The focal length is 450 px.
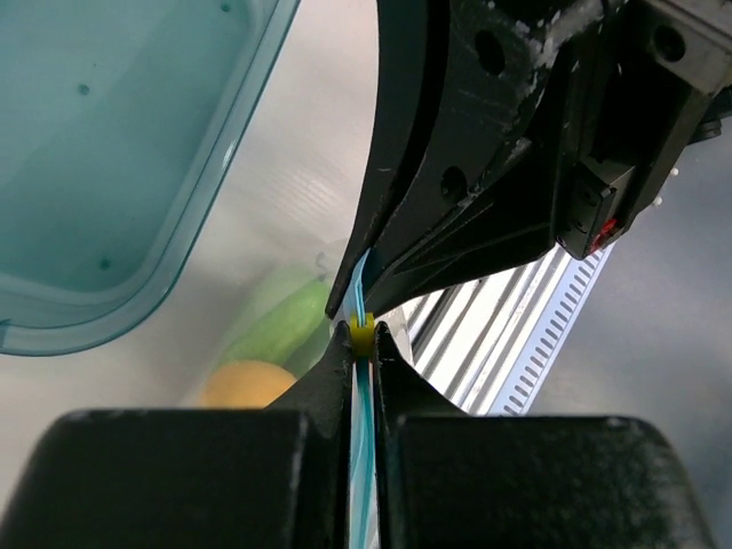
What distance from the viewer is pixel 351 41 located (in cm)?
40.9

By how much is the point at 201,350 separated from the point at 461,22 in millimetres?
319

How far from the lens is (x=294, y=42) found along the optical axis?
0.392 m

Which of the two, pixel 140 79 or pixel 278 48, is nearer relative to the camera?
pixel 278 48

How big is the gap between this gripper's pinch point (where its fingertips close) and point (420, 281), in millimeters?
30

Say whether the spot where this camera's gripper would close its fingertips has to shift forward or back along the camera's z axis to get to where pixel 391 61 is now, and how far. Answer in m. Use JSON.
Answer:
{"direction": "back", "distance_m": 0.030}

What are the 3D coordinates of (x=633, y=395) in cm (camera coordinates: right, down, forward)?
(28.9, 12.9, 48.6)

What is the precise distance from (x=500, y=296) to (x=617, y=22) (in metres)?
0.367

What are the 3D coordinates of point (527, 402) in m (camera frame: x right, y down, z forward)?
(0.157, 0.123, 0.443)

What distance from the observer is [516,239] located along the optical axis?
155 millimetres

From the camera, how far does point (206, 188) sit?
0.290 m

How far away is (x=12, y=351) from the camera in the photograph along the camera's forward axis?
0.807 feet

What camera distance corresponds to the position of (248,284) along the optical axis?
367 millimetres

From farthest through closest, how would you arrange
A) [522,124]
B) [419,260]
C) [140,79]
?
1. [140,79]
2. [419,260]
3. [522,124]

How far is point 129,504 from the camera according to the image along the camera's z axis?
0.030 metres

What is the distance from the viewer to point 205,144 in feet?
1.188

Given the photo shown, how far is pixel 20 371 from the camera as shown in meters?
0.312

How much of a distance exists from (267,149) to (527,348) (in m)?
0.312

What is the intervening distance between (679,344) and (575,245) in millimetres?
475

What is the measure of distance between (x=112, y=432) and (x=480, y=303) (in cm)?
42.1

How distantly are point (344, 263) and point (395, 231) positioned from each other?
31 millimetres

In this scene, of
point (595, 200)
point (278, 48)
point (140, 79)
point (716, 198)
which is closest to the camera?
point (595, 200)

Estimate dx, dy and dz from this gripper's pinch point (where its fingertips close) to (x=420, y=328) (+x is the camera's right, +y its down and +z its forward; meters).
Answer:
(0.048, 0.029, 0.263)

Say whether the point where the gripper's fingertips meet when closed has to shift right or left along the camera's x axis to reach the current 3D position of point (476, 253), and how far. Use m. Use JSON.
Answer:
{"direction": "right", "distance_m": 0.040}

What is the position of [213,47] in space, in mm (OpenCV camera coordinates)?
(-131, -193, 371)

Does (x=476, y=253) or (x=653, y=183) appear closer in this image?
(x=653, y=183)

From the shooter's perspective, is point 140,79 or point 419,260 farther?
point 140,79
